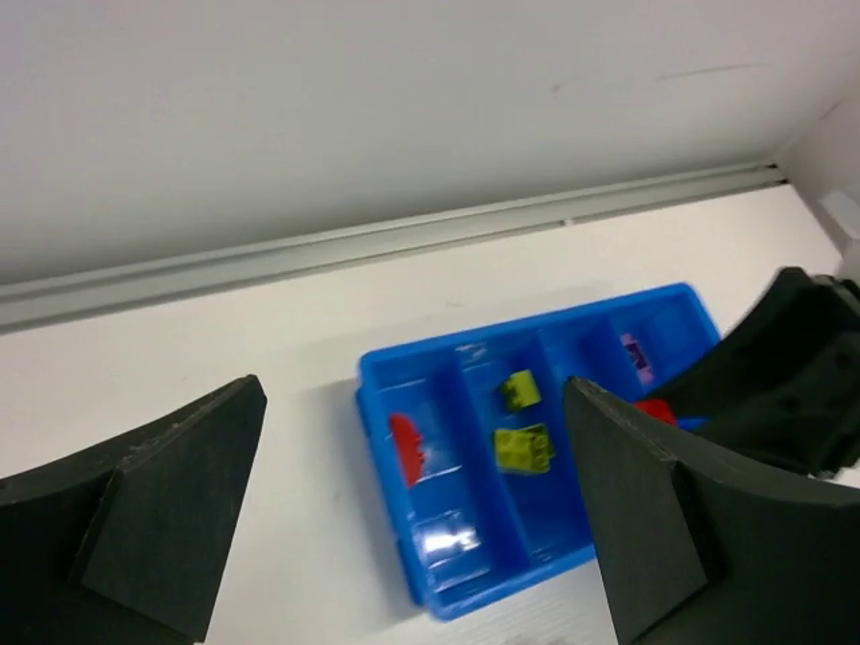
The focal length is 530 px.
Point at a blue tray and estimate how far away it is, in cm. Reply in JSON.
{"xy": [481, 531], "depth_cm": 45.4}
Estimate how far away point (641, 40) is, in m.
0.499
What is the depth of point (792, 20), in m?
0.551
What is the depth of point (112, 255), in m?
0.485
